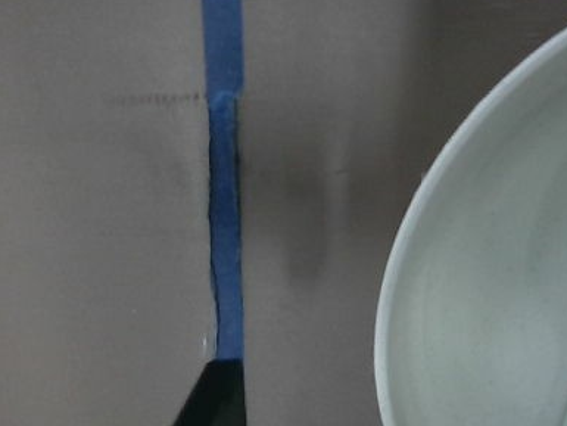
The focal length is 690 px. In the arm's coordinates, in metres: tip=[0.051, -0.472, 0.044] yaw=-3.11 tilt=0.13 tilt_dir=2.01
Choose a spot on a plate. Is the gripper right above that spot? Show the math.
Plate: at (489, 289)
Where the gripper would land: (419, 294)
Error right in the picture: about 0.021 m
Error up in the picture: about 0.000 m
Picture right, in the arm's axes = (cos(yaw), sin(yaw)) = (cos(-3.11), sin(-3.11)) = (-1.000, -0.032)
Picture up, in the arm's axes = (-sin(yaw), cos(yaw)) = (0.032, -1.000)
Move = error right * picture right + error up * picture up = 0.021 * (-1.000, -0.032) + 0.000 * (0.032, -1.000) = (-0.021, -0.001) m
New position = tip + move = (0.051, -0.472) + (-0.021, -0.001) = (0.030, -0.473) m
Length of the move = sqrt((-0.021)^2 + (-0.001)^2) = 0.021 m
Lined up (within 0.02 m)? 0.021 >= 0.02, so no
